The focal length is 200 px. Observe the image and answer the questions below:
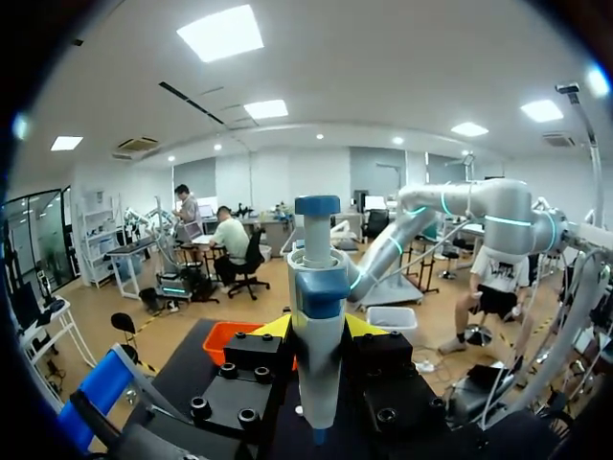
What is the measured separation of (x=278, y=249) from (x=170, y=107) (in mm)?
3234

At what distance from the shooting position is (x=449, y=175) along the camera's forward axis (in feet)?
17.083

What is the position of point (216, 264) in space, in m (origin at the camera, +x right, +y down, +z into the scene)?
(-1.357, 0.331, 2.537)

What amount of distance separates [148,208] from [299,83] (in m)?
5.043

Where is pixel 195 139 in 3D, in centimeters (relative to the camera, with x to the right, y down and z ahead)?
(-244.1, -203.7, 323.2)

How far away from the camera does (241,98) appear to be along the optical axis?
210.1 centimetres

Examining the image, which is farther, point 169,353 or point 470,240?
point 470,240

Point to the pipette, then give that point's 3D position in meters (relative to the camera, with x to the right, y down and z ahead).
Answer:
[316, 317], at (0.000, 0.032, 0.080)

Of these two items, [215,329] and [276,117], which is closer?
[215,329]

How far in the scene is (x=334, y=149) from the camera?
502.5cm

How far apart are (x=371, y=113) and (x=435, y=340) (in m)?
3.412

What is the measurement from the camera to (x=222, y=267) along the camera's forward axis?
250.3 cm

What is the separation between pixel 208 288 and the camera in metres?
2.602

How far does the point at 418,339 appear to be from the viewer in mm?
1558

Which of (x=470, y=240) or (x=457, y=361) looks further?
(x=470, y=240)

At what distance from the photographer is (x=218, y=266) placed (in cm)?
252.3

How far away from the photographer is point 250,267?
240.6 centimetres

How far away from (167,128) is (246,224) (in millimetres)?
2593
